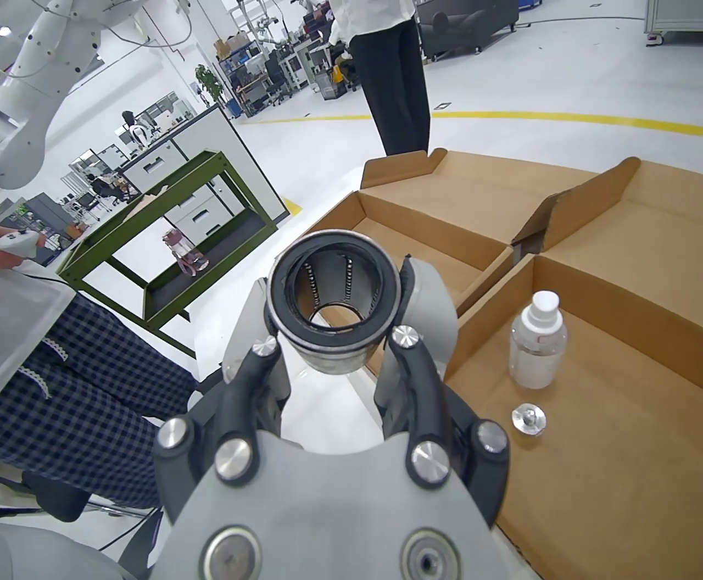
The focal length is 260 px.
Q: From the point at (502, 414), how far is the point at (442, 73)?
Options: 142.0 centimetres | 358.2 centimetres | 89.4 centimetres | 225.5 centimetres
A: 358.2 centimetres
Q: At what distance from the camera does the point at (442, 73) appear?
Options: 272.3 centimetres | 157.4 centimetres
A: 272.3 centimetres
Q: The point at (86, 418) and the point at (277, 60): which of them is farther from the lens?
Options: the point at (86, 418) | the point at (277, 60)
A: the point at (277, 60)
